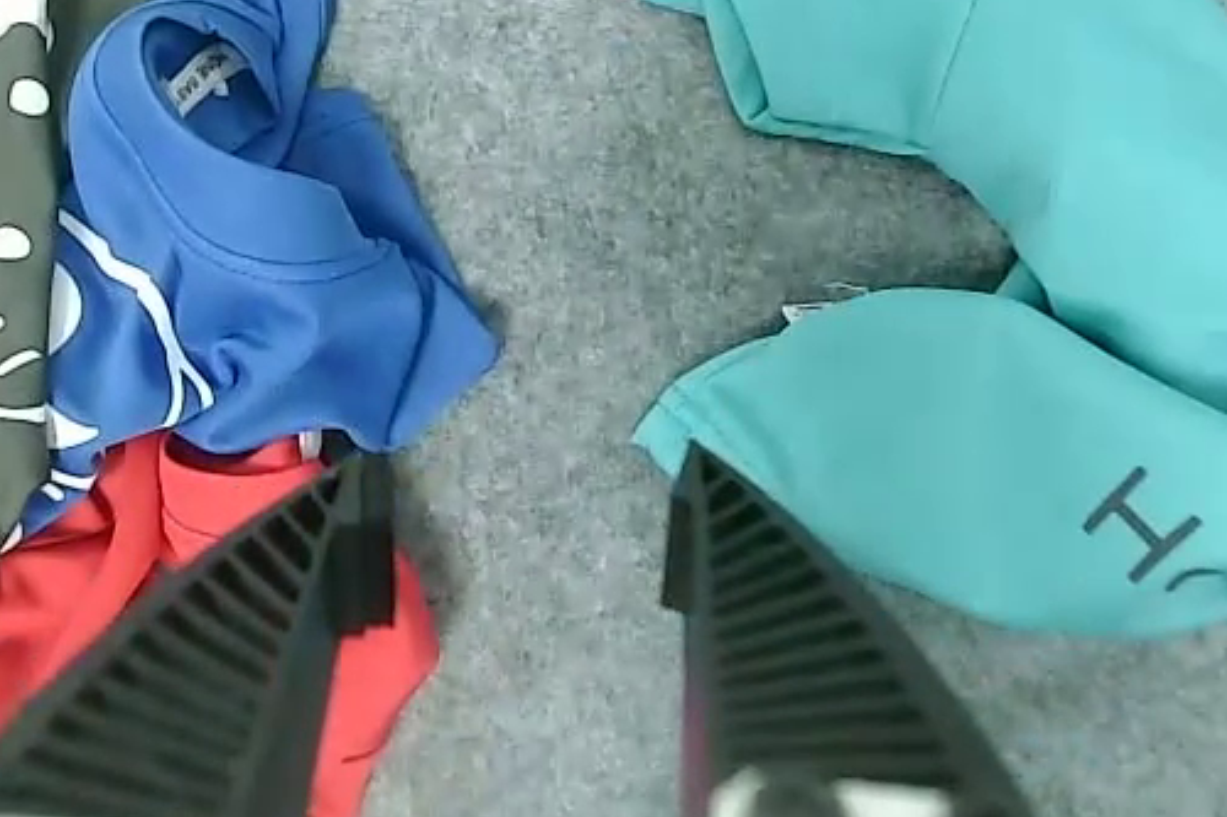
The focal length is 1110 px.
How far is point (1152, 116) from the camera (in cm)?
25.3
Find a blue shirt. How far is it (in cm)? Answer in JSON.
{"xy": [258, 290], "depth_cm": 25.5}
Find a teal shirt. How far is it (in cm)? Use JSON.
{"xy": [1007, 33], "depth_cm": 27.0}
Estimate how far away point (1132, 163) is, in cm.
25.2
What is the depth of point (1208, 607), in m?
0.239
